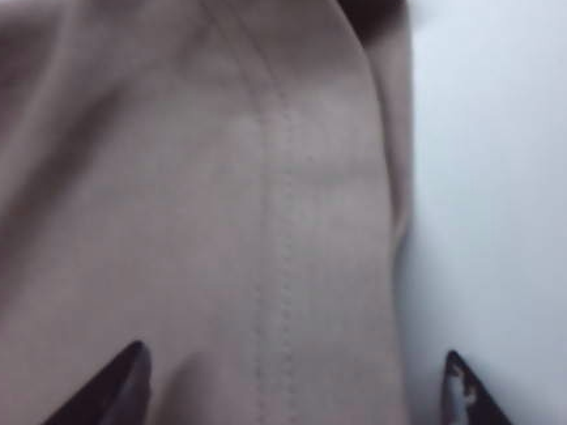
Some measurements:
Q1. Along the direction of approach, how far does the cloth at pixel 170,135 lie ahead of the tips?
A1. 0.044 meters

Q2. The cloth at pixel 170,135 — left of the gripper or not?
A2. yep

